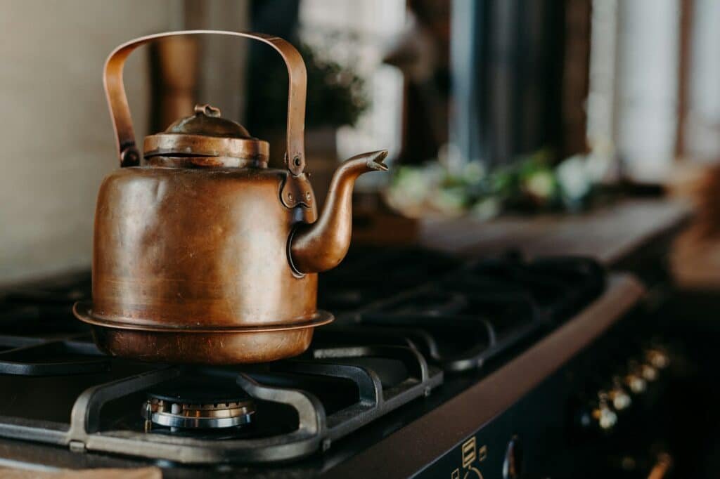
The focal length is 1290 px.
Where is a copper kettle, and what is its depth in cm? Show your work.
Location: (211, 234)
Edge pixels: (174, 361), (272, 36)
Size in the image = √((272 - 174)² + (361 - 36)²) = 339 px
Real size ≈ 27.1 cm
Distance from the camera = focal length × real size / size in the image = 1290 × 27.1 / 339 = 103.1 cm
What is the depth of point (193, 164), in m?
1.043
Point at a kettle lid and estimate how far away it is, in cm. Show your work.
Location: (205, 142)
Edge pixels: (145, 141), (268, 147)
Size in the image = √((268 - 145)² + (147 - 141)²) = 123 px
Real size ≈ 10.1 cm
Distance from the camera = focal length × real size / size in the image = 1290 × 10.1 / 123 = 105.9 cm
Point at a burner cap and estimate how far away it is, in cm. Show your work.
Location: (198, 406)
Edge pixels: (143, 406), (254, 406)
Size in the image = 254 - 143 = 111 px
Real size ≈ 8.4 cm
Distance from the camera = focal length × real size / size in the image = 1290 × 8.4 / 111 = 97.6 cm
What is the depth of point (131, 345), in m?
1.024
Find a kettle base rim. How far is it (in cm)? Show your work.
Location: (202, 341)
Edge pixels: (94, 341), (332, 320)
Size in the image = √((332 - 94)² + (341 - 320)²) = 239 px
Real size ≈ 18.9 cm
Distance from the camera = focal length × real size / size in the image = 1290 × 18.9 / 239 = 102.0 cm
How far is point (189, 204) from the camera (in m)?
1.008
